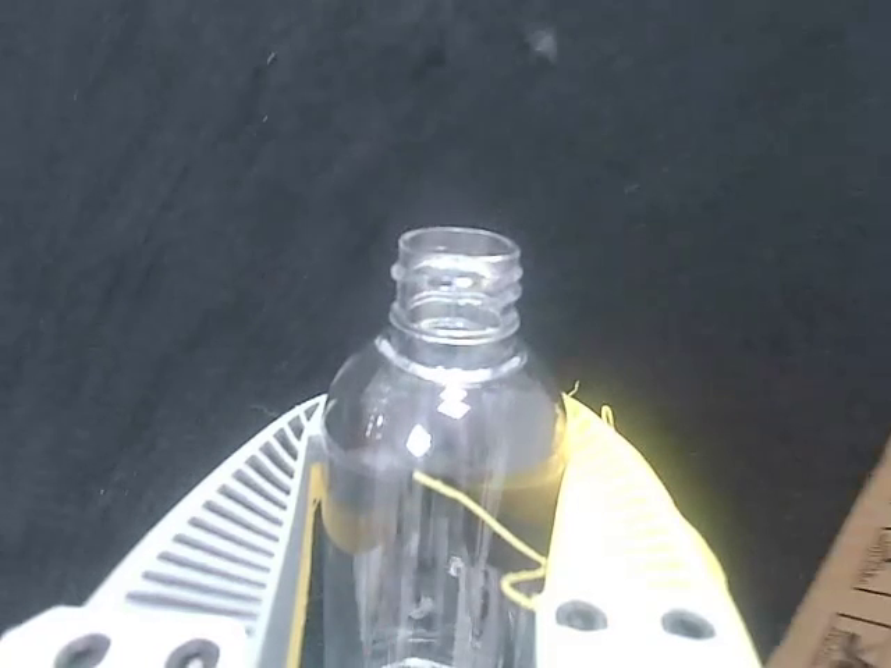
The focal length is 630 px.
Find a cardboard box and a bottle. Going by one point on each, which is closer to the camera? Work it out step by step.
Cardboard box: pixel (840, 629), depth ≈ 18.0 cm
Bottle: pixel (447, 397), depth ≈ 10.5 cm
Depths: 10.5 < 18.0
Closer: bottle
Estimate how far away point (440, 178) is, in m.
0.207
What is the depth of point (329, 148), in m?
0.204
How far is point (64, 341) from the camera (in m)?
0.181
